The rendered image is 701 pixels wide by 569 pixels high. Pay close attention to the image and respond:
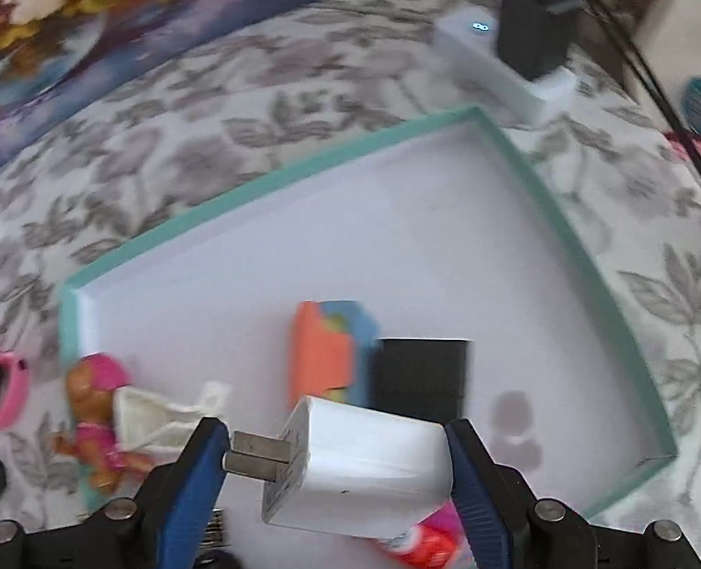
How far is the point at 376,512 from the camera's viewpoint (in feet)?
0.325

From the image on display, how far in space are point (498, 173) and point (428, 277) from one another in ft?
0.285

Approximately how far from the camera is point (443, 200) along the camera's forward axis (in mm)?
253

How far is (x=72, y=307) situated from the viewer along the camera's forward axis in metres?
0.239

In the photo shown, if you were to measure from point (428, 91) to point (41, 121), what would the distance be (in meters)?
0.402

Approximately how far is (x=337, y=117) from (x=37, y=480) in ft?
1.119

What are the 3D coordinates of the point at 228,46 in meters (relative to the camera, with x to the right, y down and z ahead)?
(-0.116, -0.236, 0.361)

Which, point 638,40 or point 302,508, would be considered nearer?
point 302,508

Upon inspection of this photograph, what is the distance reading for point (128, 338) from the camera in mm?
247

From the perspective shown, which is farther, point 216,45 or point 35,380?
point 216,45

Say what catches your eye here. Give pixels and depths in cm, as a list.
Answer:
- white charger [357, 470]: 9.5 cm

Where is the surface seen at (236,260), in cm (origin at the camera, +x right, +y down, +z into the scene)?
(-7.0, -1.5, 25.6)

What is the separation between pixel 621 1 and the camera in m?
0.293

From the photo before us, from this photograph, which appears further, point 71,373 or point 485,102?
point 485,102

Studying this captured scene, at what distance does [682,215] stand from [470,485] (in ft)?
0.881

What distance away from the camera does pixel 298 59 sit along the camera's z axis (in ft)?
1.091

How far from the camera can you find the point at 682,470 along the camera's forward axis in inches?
6.70

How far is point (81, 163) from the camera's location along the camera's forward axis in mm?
330
